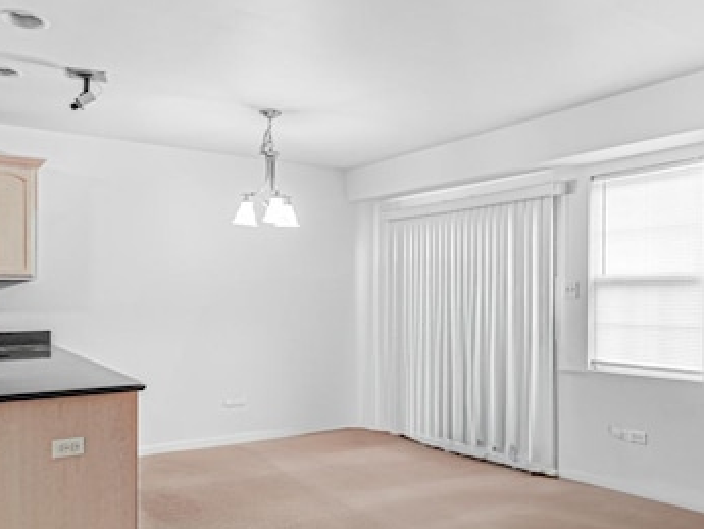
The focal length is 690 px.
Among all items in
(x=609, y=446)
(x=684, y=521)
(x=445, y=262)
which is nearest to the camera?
(x=684, y=521)

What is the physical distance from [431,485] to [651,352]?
1749 millimetres

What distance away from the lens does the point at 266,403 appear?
6320mm

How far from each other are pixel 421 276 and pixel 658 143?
258cm

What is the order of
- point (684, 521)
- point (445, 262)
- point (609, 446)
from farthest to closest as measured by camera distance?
point (445, 262) > point (609, 446) > point (684, 521)

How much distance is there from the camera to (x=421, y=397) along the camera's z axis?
6317 millimetres

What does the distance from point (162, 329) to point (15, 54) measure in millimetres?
2612

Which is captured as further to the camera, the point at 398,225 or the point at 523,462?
the point at 398,225

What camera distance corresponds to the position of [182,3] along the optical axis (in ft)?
10.2

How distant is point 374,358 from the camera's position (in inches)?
272

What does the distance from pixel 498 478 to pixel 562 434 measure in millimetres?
577

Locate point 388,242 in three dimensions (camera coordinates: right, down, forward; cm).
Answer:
(37, -20, 686)

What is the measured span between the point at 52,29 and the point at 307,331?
377cm

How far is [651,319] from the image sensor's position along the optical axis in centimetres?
455

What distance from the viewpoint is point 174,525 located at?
3.86m

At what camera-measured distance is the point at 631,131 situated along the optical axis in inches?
167

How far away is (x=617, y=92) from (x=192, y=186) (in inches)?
136

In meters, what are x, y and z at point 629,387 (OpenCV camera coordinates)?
(1.87, 0.83, 4.57)

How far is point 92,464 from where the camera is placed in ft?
9.31

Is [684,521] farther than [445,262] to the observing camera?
No

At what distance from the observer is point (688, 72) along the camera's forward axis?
3905 millimetres

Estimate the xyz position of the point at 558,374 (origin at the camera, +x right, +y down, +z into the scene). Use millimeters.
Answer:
(1531, 824, 5055)

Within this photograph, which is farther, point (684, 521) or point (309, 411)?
point (309, 411)
